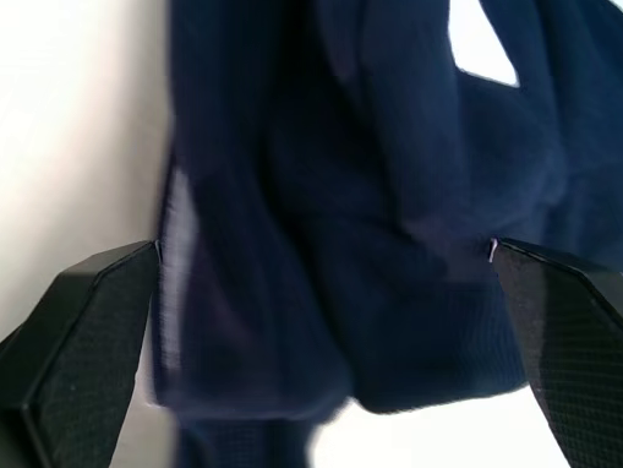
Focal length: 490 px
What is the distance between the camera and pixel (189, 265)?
112mm
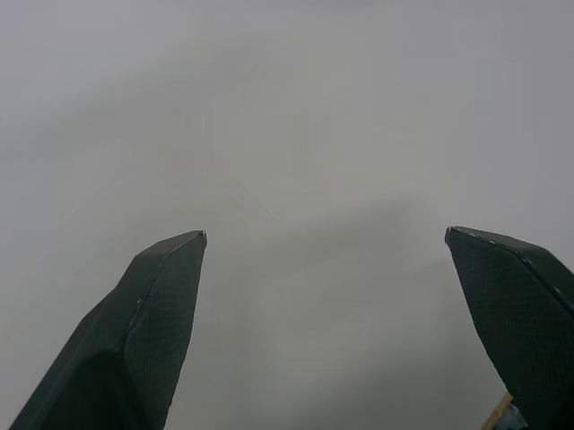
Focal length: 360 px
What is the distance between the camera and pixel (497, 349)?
79mm
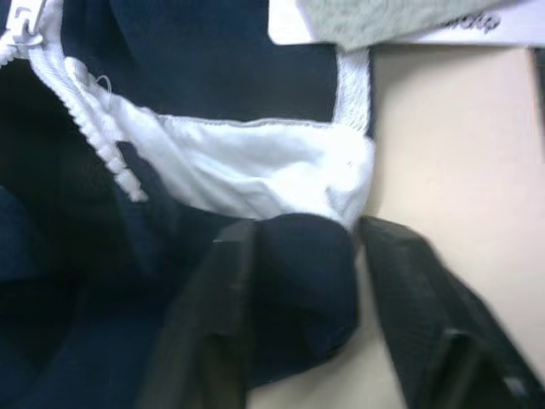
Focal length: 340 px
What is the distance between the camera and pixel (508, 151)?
94mm
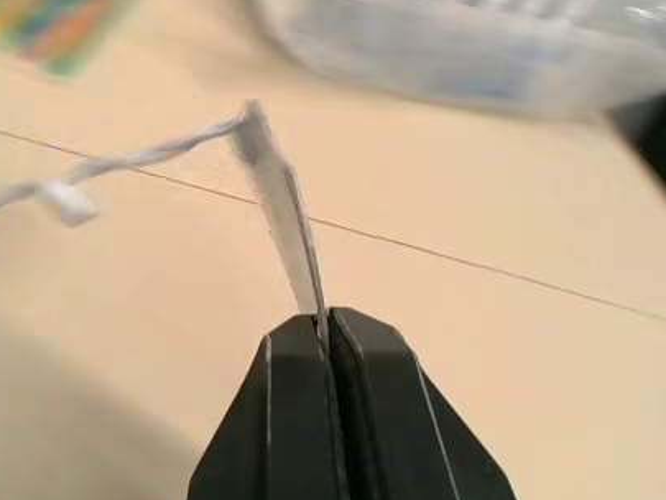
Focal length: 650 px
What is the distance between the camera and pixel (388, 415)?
67mm
